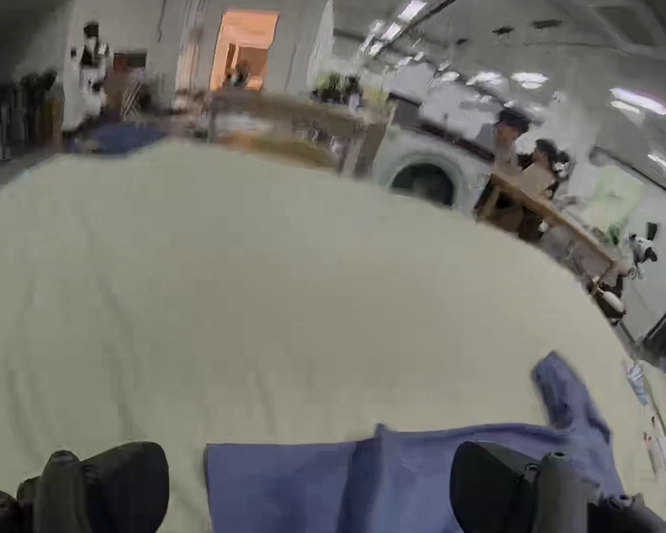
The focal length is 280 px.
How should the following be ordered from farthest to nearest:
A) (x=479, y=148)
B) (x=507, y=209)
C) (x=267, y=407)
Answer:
(x=507, y=209), (x=479, y=148), (x=267, y=407)

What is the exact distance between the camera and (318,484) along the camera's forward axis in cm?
15.5

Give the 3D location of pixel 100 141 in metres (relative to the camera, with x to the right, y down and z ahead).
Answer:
(-0.598, -0.368, 0.531)

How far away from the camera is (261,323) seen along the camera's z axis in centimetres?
26.6

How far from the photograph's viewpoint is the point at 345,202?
632 mm

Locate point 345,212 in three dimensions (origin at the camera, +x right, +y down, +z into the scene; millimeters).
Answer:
(26, -112, 576)

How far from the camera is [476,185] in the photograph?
1.311 metres

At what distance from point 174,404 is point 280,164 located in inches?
28.17

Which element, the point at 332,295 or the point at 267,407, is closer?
the point at 267,407

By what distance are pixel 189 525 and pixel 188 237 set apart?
1.099 ft

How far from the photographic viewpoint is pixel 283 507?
13.6cm

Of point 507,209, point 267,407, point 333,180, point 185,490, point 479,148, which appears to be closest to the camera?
point 185,490

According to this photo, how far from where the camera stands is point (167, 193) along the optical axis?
0.438m

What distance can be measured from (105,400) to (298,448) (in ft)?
0.517

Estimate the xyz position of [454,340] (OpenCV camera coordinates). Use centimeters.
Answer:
(16.5, 9.3, 34.4)

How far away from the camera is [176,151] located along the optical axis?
2.150 ft

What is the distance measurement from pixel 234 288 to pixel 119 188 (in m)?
0.353

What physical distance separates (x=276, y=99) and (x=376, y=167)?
1.843ft

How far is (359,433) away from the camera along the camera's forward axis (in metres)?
0.202

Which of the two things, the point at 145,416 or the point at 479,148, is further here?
the point at 479,148

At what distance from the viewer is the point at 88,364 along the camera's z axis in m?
0.162

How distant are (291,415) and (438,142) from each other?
132.8cm

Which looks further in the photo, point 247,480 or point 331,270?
point 331,270
